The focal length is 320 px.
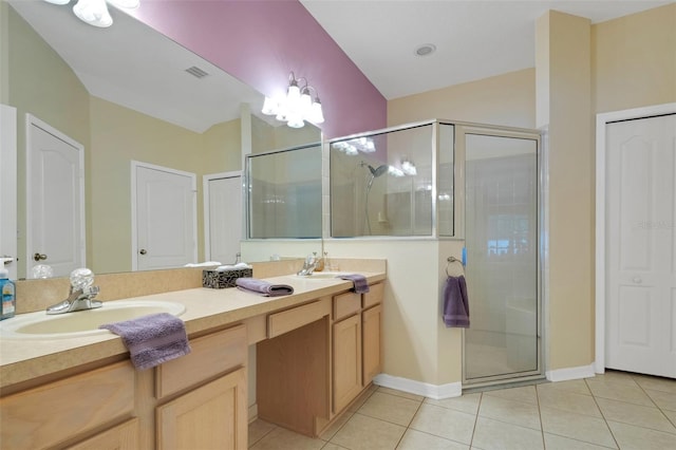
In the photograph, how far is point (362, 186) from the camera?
2.96 meters

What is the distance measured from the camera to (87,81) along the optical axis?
1218 millimetres

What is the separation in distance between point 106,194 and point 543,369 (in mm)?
3017

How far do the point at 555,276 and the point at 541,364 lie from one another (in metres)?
0.69

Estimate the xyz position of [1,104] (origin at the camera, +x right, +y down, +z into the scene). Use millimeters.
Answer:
(-1043, -375, 988)

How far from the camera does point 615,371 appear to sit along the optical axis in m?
2.54

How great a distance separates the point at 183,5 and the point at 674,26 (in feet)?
11.2

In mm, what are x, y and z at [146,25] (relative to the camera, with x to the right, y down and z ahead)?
(-856, -890, 1424)

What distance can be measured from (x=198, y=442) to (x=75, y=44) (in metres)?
1.47

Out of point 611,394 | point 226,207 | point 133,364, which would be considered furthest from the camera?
point 611,394

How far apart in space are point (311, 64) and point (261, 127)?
896 mm

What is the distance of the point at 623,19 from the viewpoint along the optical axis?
2527 millimetres

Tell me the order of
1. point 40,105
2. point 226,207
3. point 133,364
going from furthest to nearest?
point 226,207 > point 40,105 > point 133,364

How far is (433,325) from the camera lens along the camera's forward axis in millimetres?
2148

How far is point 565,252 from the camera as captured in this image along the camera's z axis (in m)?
2.46

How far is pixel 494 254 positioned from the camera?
2658 mm

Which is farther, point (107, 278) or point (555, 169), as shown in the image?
point (555, 169)

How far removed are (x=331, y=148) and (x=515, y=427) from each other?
228 cm

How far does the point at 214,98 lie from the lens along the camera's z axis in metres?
1.77

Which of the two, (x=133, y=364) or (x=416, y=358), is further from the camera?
(x=416, y=358)

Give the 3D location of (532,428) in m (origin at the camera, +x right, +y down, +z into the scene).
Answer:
(1.09, 1.14, 1.78)

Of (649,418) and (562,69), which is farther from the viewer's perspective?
(562,69)

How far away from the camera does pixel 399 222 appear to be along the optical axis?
8.55 feet
